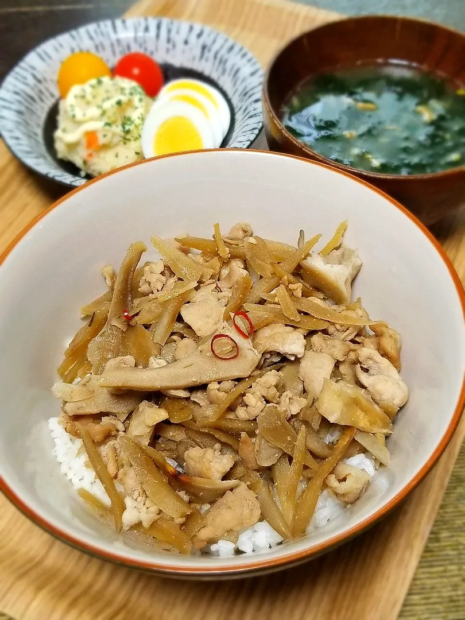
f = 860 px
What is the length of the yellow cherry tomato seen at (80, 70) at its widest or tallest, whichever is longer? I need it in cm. 2.9
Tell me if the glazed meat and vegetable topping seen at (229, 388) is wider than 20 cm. no
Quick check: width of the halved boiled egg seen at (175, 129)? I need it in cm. 3.7
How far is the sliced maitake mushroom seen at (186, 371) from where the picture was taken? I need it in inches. 12.3
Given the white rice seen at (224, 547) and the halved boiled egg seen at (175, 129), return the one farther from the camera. halved boiled egg
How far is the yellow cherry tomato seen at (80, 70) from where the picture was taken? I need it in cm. 48.4
